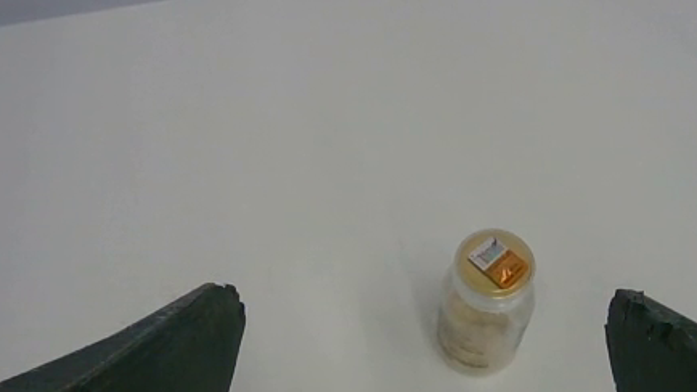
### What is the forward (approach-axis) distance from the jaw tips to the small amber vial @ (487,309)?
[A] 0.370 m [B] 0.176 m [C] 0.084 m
C

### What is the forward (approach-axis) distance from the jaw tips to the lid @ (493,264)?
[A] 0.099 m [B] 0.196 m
A

